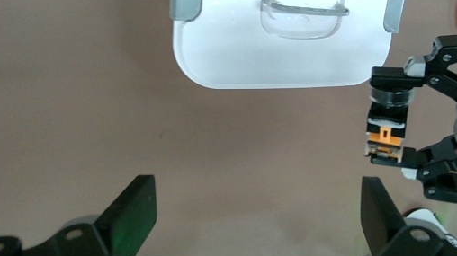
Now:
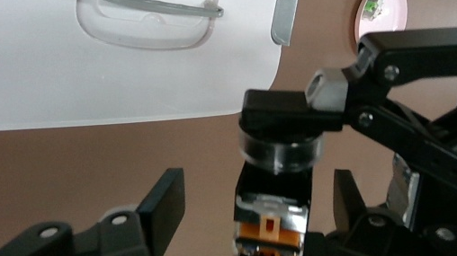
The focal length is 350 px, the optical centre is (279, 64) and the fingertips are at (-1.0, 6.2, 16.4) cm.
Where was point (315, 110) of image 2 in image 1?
[408, 76]
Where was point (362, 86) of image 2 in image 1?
[432, 64]
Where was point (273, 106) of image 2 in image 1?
[386, 74]
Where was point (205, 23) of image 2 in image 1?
[335, 19]
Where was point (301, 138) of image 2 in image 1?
[401, 90]
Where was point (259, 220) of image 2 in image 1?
[379, 131]
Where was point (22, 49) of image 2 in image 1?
[232, 42]
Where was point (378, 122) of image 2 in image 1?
[441, 82]
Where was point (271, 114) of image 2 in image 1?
[385, 78]
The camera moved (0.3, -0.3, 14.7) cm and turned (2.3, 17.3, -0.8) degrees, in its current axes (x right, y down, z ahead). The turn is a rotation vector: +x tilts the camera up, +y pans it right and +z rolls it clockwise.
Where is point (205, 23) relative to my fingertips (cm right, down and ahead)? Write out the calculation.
In image 1: (335, 19)
Lens distortion: small
Without the rotation = (335, 19) rotated by (-2.3, -17.3, 0.8) degrees = (229, 33)
Disparity in x = 229 - 205 = 24 px
Pixels from centre = 229 - 279 = -50 px
Depth = (focal length × move right - pixels from centre × move ahead) / disparity = (350 × 0.3 - (-50) × 14.7) / 24 = (105 - (-735)) / 24 = 840 / 24 = 35.0 cm
Right of the camera = (x - centre x) × depth / focal length = (205 - 279) × 35.0 / 350 = -7.4 cm
Down from the camera = (y - centre y) × depth / focal length = (23 - 64) × 35.0 / 350 = -4.1 cm
Offset = (right, down, depth) - fingertips = (-7.4, -4.1, 35.0) - (-1.0, 6.2, 16.4) = (-6.4, -10.3, 18.6) cm
Is that point where the fingertips would close? no
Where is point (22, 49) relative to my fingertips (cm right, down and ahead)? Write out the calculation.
In image 1: (232, 42)
Lens distortion: small
Without the rotation = (232, 42) rotated by (-2.3, -17.3, 0.8) degrees = (117, 53)
Disparity in x = 117 - 22 = 95 px
Pixels from centre = 117 - 279 = -162 px
Depth = (focal length × move right - pixels from centre × move ahead) / disparity = (350 × 0.3 - (-162) × 14.7) / 95 = (105 - (-2381.4)) / 95 = 2486.4 / 95 = 26.2 cm
Right of the camera ≈ -19.5 cm
Down from the camera ≈ -1.1 cm
Offset = (right, down, depth) - fingertips = (-19.5, -1.1, 26.2) - (-1.0, 6.2, 16.4) = (-18.5, -7.3, 9.8) cm
Is that point where the fingertips would close? no
